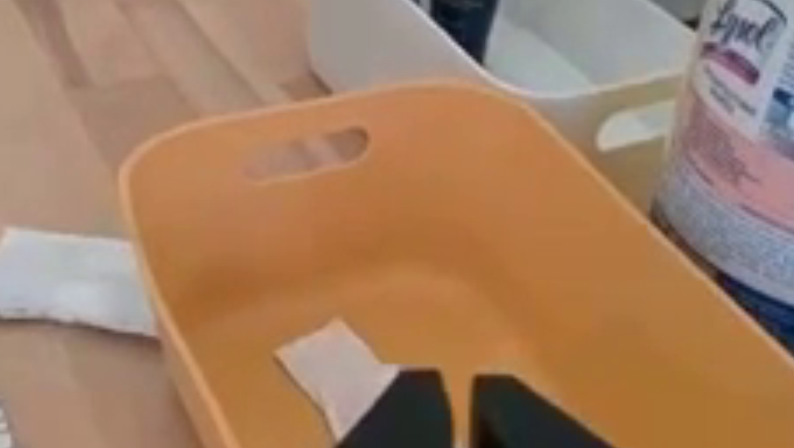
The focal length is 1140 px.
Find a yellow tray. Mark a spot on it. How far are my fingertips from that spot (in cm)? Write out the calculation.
Where the fingertips would meet: pixel (474, 422), depth ≈ 10.9 cm
Yellow tray: pixel (456, 239), depth ≈ 41.8 cm
Forward = object depth - fingertip depth = 41.8 - 10.9 = 30.9 cm
Right of the fingertips ≈ 2.3 cm
Down from the fingertips ≈ -1.4 cm
Total distance = √(forward² + right² + down²) = √(30.9² + 2.3² + (-1.4)²) = 31.0 cm
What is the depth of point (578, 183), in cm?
36.4
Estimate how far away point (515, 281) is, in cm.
40.5
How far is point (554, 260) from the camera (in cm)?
38.2
